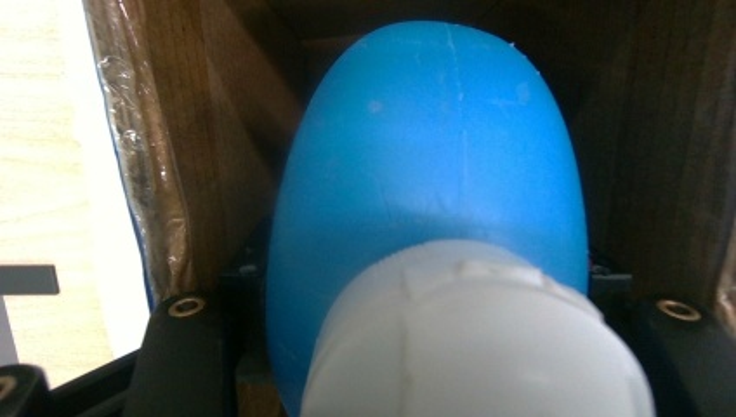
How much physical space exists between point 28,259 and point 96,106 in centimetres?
12.0

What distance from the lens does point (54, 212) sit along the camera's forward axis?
24.3cm

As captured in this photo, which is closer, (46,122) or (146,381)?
(146,381)

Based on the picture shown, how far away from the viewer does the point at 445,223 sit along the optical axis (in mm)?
73

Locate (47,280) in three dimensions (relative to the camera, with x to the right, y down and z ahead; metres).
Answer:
(-0.218, 0.049, 0.254)

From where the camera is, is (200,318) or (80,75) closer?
(200,318)

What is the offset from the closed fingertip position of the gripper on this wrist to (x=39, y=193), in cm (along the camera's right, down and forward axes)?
(-22.2, -1.7, 12.8)

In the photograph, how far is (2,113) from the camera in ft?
0.76

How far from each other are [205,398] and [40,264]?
27.4 centimetres

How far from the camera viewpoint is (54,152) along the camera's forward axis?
23.5cm

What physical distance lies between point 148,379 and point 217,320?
1.6cm

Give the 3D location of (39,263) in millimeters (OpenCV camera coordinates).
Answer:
(-222, 37, 252)

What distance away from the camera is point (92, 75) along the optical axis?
0.22 metres

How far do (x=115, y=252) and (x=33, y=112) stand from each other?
0.322 feet

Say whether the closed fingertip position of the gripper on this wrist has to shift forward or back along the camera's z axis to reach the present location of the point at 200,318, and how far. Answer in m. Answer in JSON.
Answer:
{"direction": "back", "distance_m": 0.037}

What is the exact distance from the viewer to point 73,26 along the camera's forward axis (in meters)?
0.21

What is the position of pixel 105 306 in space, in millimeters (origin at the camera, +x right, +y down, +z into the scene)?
(-179, 66, 253)

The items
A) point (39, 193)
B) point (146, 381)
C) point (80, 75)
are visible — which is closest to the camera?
point (146, 381)

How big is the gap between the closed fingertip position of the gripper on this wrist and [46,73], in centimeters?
24.7

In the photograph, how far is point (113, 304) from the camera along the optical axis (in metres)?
0.25

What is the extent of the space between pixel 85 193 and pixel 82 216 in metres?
0.02

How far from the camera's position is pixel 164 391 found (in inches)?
2.41

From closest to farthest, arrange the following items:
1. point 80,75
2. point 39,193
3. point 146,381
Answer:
point 146,381 → point 80,75 → point 39,193

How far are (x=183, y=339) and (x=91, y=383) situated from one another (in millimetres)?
23

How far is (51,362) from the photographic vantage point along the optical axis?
268 millimetres

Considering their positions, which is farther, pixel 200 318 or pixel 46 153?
pixel 46 153

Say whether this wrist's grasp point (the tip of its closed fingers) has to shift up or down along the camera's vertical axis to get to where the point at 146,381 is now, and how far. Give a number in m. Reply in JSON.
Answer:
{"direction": "down", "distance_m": 0.022}
